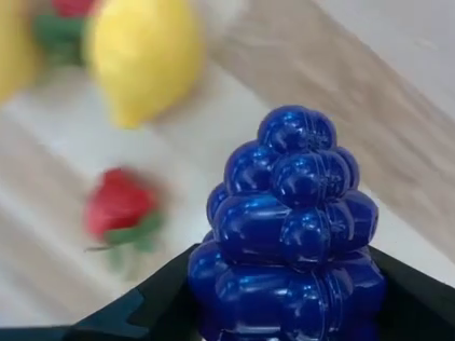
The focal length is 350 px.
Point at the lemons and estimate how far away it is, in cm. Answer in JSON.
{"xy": [142, 54], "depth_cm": 12.8}
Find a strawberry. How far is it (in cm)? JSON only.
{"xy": [120, 205], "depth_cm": 15.3}
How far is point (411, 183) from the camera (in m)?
0.160
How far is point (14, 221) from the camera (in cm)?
19.2
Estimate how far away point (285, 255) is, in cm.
7.3
